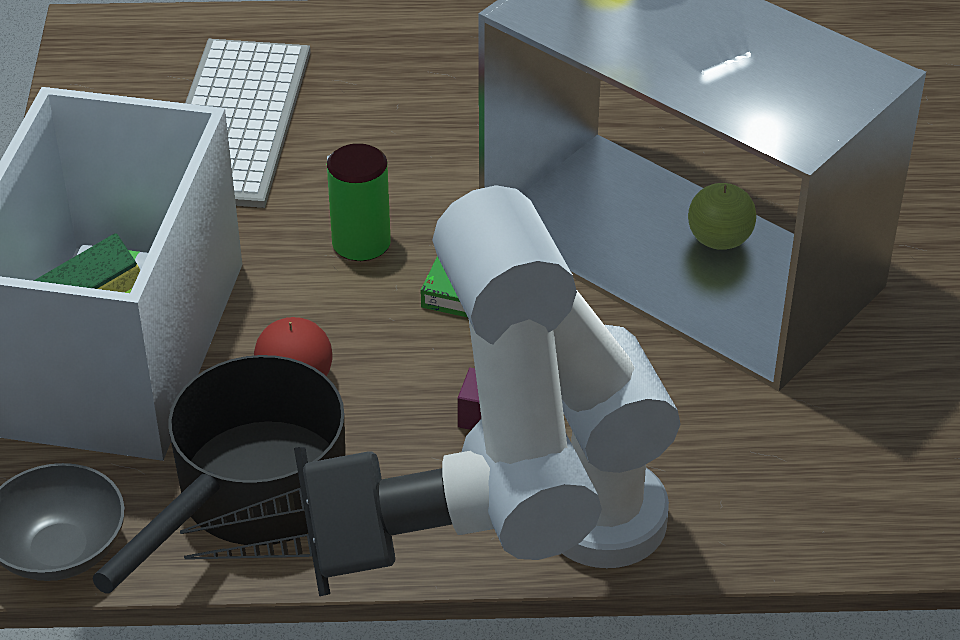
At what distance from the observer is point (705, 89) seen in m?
2.02

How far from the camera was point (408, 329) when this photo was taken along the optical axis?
2191mm

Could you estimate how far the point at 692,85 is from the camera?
2021 mm

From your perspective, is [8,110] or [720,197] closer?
[720,197]

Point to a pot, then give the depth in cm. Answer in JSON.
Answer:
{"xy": [240, 442], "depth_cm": 206.6}

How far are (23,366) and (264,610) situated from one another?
13.46 inches

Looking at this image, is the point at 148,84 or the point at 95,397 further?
the point at 148,84

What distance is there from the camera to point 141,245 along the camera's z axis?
225.9cm

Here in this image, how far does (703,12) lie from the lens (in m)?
2.11

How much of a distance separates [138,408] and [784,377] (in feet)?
2.18

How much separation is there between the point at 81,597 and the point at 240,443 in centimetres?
23.7

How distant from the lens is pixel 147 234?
224.6cm

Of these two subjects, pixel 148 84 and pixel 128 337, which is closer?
pixel 128 337

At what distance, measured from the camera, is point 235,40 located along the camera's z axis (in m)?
2.55

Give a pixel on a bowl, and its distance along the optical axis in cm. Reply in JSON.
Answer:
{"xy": [58, 521], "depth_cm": 199.0}

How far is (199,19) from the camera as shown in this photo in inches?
102.47

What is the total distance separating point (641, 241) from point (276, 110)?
0.48 m

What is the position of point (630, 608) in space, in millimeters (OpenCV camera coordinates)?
(144, 275, 1938)

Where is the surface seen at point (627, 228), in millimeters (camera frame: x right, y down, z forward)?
(167, -104, 2297)
